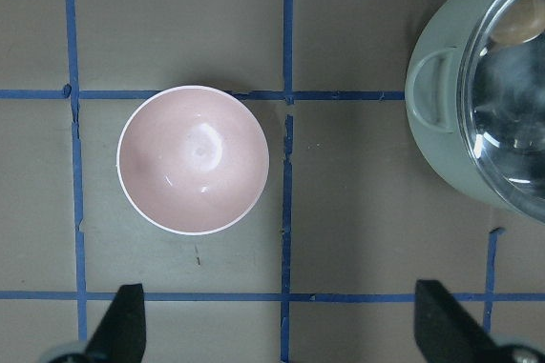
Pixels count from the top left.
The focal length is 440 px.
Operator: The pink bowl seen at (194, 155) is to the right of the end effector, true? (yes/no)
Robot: No.
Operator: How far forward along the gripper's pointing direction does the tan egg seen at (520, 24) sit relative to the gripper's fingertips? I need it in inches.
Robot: ~10.4in.
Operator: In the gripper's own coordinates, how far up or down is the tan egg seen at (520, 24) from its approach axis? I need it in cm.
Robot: 13.5cm up.
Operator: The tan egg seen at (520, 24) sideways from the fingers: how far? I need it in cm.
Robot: 24.8cm right.
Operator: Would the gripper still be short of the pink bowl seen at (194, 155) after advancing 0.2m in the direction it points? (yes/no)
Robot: Yes.
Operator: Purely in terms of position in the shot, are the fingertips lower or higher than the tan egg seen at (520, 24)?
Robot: Lower.
